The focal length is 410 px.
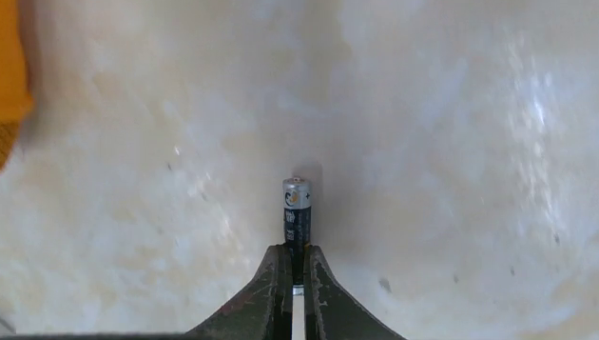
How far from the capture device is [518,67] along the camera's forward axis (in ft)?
0.406

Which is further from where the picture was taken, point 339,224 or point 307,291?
point 339,224

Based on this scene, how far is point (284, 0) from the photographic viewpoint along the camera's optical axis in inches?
5.27

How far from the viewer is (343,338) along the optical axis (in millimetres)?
70

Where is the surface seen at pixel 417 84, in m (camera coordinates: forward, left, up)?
(0.132, -0.038, 0.027)

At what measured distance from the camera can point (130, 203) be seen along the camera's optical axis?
167 millimetres

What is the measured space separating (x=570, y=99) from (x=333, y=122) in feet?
0.240

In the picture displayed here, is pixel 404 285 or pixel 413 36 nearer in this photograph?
pixel 413 36

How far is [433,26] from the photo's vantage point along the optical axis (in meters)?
0.126

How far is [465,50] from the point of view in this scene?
126 mm

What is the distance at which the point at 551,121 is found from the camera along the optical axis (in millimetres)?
126

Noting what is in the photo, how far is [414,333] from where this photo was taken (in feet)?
0.509

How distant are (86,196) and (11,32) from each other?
0.065 m

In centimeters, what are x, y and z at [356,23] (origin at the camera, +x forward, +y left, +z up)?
(13.1, -1.8, 4.6)

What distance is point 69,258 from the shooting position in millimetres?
183

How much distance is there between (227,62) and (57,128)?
7.7cm

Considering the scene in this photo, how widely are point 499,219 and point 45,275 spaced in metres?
0.196

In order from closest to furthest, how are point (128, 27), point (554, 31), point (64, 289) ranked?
point (554, 31), point (128, 27), point (64, 289)

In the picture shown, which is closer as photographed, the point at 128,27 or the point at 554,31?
the point at 554,31

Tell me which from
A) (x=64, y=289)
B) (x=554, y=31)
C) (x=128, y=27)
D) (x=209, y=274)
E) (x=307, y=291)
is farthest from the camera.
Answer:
(x=64, y=289)

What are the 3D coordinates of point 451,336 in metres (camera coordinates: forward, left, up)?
(0.152, -0.058, -0.064)

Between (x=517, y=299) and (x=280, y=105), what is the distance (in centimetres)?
10.9

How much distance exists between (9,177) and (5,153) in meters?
0.040
